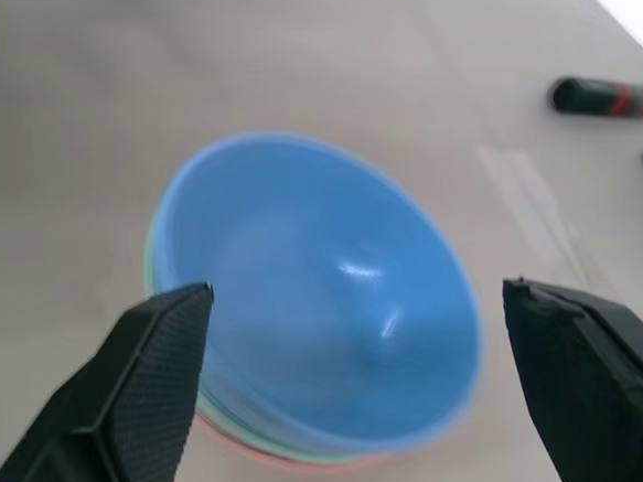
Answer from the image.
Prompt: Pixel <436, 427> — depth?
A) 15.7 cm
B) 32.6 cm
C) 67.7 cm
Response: A

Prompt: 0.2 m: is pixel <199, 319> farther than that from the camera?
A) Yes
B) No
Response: B

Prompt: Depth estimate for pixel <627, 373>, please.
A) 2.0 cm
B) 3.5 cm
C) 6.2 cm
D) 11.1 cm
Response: C

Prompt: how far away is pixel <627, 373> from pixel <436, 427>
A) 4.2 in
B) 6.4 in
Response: A

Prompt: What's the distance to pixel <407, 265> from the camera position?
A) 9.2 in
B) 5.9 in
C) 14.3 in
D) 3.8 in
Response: A

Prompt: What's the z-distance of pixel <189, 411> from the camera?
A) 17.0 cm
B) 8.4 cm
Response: B

